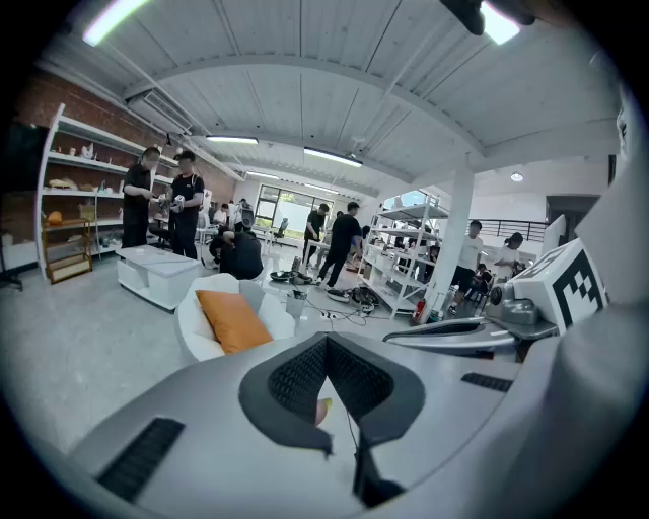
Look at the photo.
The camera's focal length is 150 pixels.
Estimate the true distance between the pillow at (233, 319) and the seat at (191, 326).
0.23 m.
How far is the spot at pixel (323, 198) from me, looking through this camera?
5.01 m.
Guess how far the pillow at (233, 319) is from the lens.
0.75 m.
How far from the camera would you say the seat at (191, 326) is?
0.60 m.
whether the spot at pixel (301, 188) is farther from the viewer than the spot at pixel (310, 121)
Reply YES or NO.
YES.
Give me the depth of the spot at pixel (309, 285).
2.82 m.
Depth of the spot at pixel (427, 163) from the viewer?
2.37 m.
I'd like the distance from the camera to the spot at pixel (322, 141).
2.70 m.
